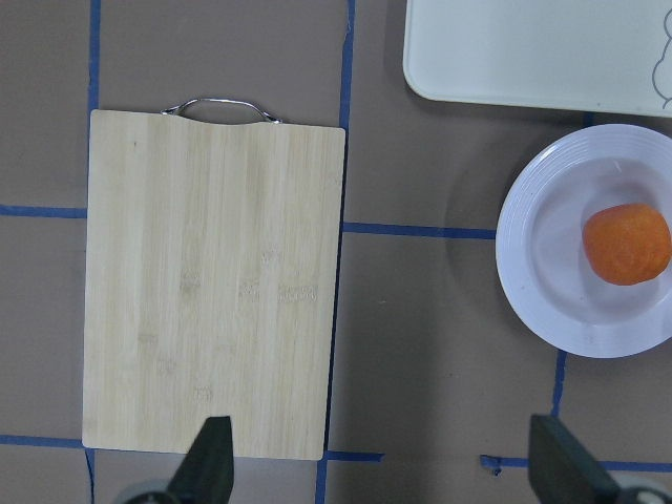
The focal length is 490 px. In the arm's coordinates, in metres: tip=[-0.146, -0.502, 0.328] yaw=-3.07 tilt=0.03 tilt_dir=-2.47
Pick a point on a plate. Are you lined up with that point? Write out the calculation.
Plate: at (610, 165)
Where the gripper would land: (344, 281)
Error right in the picture ~ 0.255 m
Error up in the picture ~ 0.111 m
Picture right, in the arm's axes = (cos(yaw), sin(yaw)) = (cos(-3.07), sin(-3.07)) = (-0.997, -0.072)
Picture up, in the arm's axes = (-sin(yaw), cos(yaw)) = (0.072, -0.997)
Move = error right * picture right + error up * picture up = 0.255 * (-0.997, -0.072) + 0.111 * (0.072, -0.997) = (-0.246, -0.129) m
Goal = tip + move = (-0.146, -0.502) + (-0.246, -0.129) = (-0.392, -0.631) m
Length of the move = sqrt((-0.246)**2 + (-0.129)**2) = 0.278 m
Lined up (within 0.02 m)? 0.278 >= 0.02, so no
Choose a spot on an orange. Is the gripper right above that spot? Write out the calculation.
Orange: at (626, 236)
Where the gripper would land: (344, 281)
Error right in the picture ~ 0.245 m
Error up in the picture ~ 0.046 m
Picture right, in the arm's axes = (cos(yaw), sin(yaw)) = (cos(-3.07), sin(-3.07)) = (-0.997, -0.072)
Picture up, in the arm's axes = (-sin(yaw), cos(yaw)) = (0.072, -0.997)
Move = error right * picture right + error up * picture up = 0.245 * (-0.997, -0.072) + 0.046 * (0.072, -0.997) = (-0.241, -0.064) m
Goal = tip + move = (-0.146, -0.502) + (-0.241, -0.064) = (-0.387, -0.566) m
Length of the move = sqrt((-0.241)**2 + (-0.064)**2) = 0.249 m
Lined up (within 0.02 m)? 0.249 >= 0.02, so no
